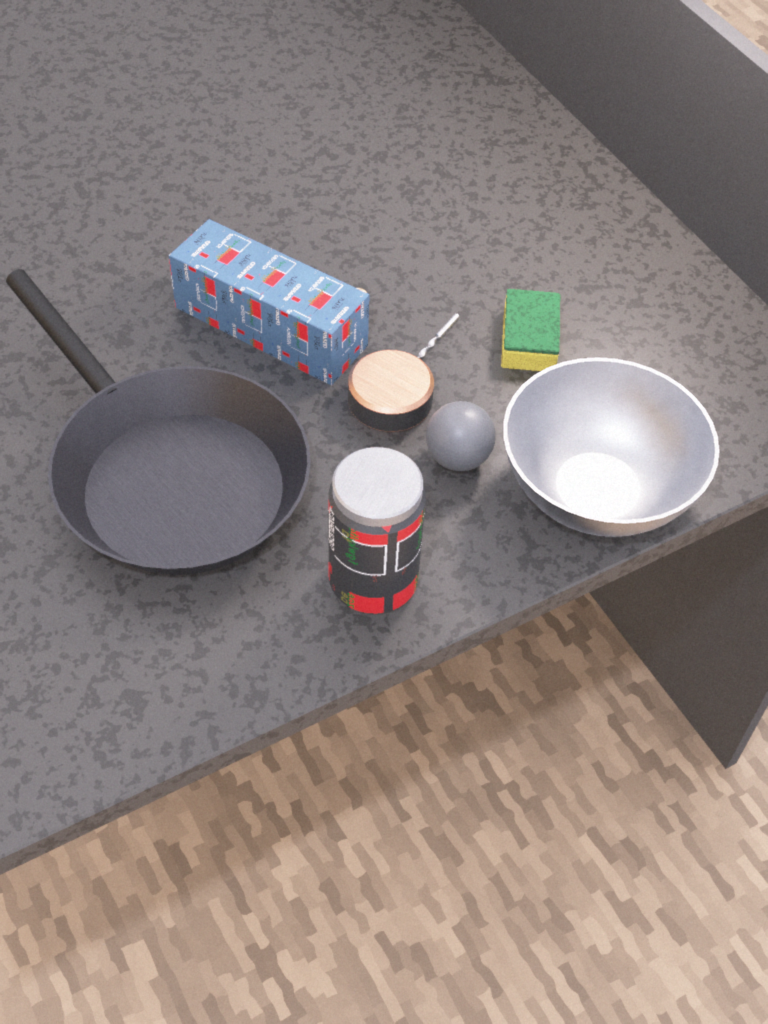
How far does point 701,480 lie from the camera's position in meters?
1.205

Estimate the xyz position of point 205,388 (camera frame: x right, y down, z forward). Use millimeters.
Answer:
(-175, -121, 1289)

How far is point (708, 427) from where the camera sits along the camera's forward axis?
1.220m

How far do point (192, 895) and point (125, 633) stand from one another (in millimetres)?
747

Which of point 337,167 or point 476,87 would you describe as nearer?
point 337,167

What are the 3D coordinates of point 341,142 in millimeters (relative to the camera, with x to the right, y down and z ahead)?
(-51, -442, 1571)

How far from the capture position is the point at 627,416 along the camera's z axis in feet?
4.216

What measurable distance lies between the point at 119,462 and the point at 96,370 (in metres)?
0.093

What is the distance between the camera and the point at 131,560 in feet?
3.907

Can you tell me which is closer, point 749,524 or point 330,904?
point 749,524

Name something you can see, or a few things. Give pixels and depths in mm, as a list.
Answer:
- can [390,390]: 1286 mm
- ball [460,436]: 1223 mm

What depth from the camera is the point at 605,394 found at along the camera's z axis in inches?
50.51

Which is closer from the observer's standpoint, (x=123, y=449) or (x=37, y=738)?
(x=37, y=738)

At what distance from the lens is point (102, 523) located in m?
1.217

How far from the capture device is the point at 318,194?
151.2cm

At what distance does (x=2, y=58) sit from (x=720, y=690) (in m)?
1.268

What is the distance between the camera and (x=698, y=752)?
75.87 inches

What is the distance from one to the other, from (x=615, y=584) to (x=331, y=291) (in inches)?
33.98
